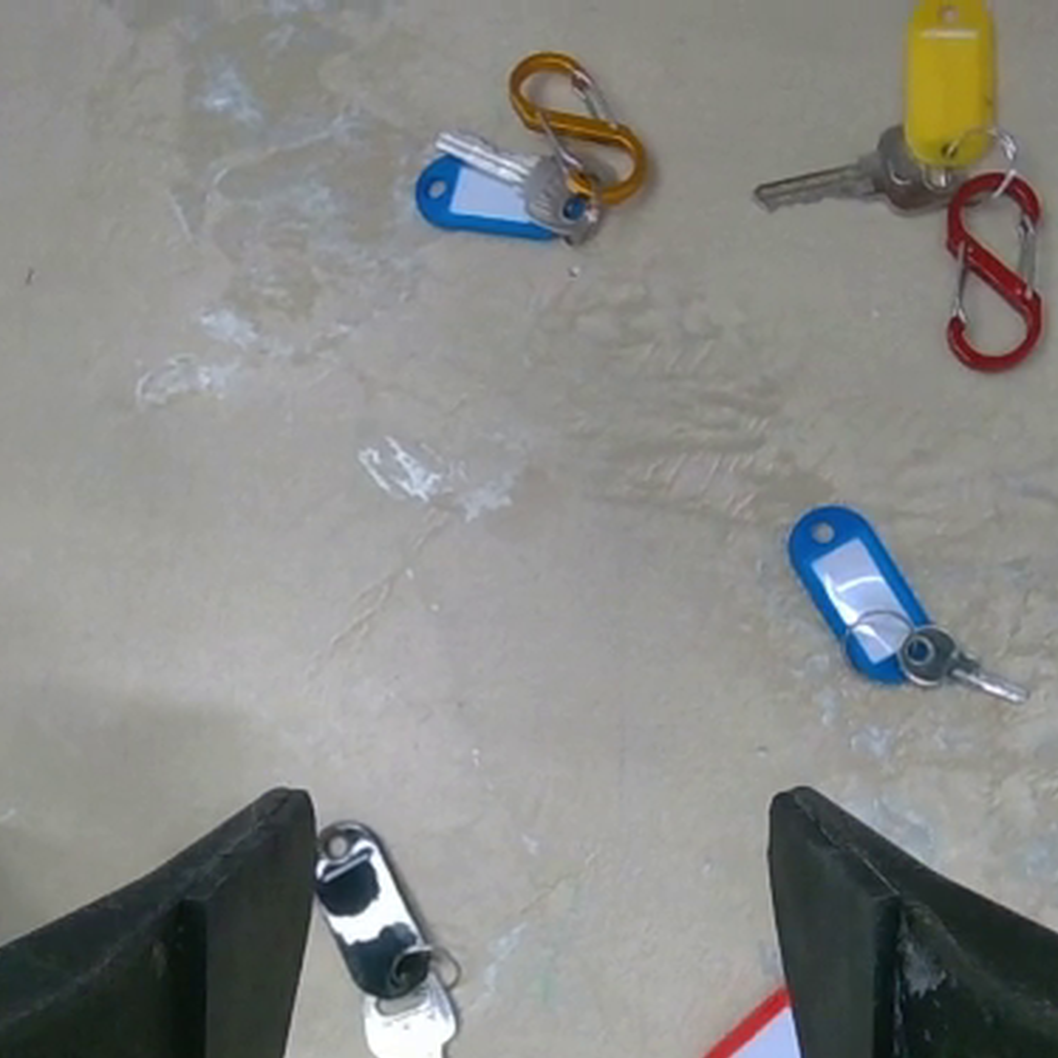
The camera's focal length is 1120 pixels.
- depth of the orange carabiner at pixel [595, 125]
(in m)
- 0.303 metres.
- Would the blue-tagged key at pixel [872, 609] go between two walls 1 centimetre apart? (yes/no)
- No.
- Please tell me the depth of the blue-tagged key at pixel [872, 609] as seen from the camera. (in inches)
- 10.9 inches.
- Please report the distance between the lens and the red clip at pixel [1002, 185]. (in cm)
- 28.1 centimetres.
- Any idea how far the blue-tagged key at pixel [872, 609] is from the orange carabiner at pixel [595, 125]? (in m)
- 0.153 metres.
